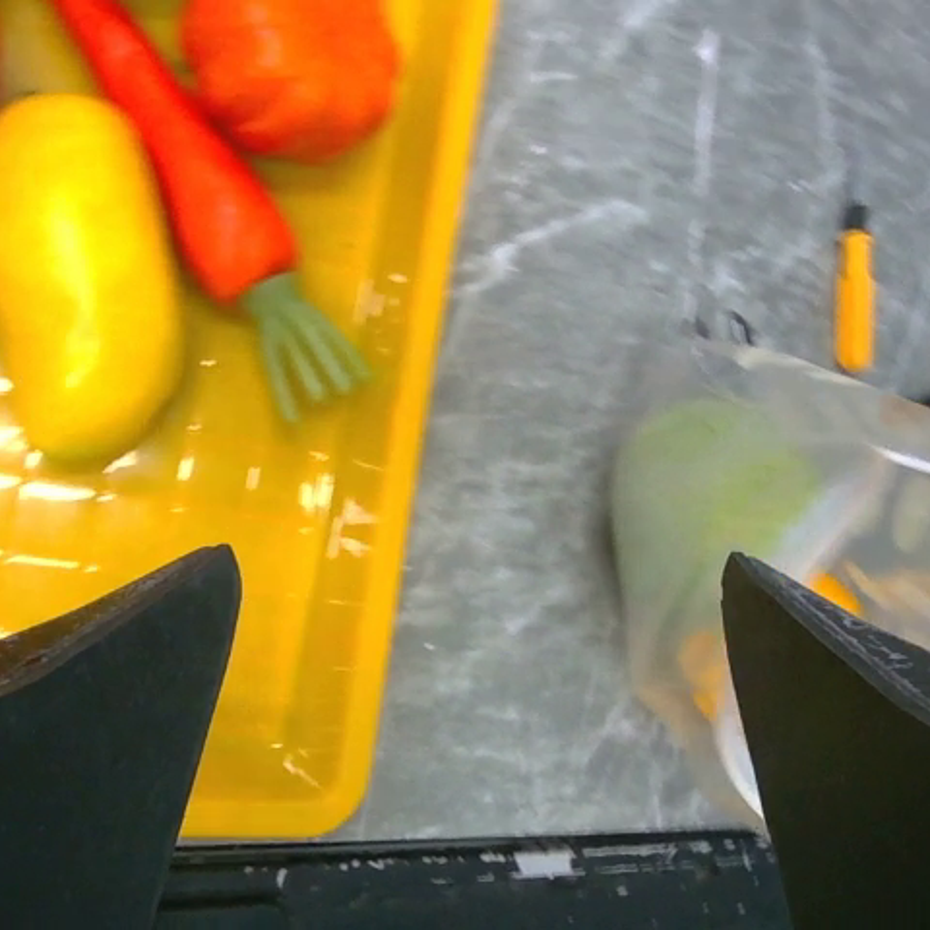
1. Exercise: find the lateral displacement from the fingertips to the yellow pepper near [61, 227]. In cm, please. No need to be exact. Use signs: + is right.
-13
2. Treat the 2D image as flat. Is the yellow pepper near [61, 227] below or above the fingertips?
above
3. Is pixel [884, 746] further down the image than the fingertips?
yes
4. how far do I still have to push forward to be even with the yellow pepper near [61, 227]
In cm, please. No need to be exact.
14
